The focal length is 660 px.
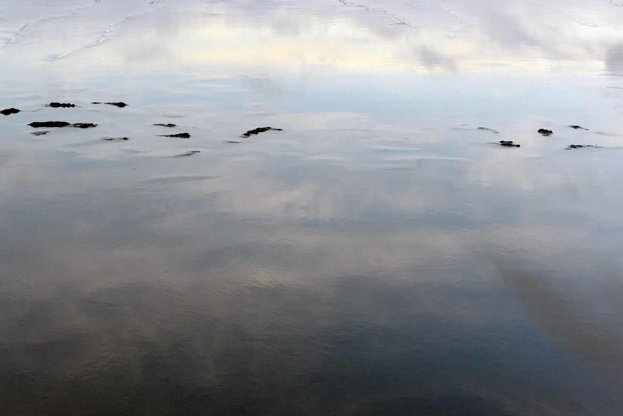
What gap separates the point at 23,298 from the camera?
15.7 ft

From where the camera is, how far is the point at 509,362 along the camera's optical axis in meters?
4.22

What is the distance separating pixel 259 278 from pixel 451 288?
4.98 ft

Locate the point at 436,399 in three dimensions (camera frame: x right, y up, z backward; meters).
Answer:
(0.73, -1.11, -3.84)

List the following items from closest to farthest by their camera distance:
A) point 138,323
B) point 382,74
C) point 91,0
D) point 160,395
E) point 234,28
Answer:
point 160,395
point 138,323
point 382,74
point 234,28
point 91,0

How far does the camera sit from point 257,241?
590cm

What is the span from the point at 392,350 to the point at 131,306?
74.5 inches

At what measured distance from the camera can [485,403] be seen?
12.6 ft

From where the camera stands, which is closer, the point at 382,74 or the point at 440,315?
the point at 440,315

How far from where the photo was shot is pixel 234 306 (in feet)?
15.7

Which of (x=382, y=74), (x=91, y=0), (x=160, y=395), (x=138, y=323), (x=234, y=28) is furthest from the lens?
(x=91, y=0)

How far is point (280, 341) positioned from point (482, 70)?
39.7 feet

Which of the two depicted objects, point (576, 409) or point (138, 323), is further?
point (138, 323)

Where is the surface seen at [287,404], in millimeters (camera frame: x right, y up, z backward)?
(-137, -1120, -3753)

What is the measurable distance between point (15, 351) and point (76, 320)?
475 mm

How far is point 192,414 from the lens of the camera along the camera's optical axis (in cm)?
364

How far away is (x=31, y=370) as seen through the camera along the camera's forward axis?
3.96 m

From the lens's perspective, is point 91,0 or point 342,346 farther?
point 91,0

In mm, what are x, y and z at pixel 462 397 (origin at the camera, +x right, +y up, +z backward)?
(884, -1110, -3859)

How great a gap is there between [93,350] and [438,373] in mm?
2185

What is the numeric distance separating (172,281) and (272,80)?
28.5 ft

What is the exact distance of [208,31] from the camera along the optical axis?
795 inches

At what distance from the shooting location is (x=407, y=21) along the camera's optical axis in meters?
23.9
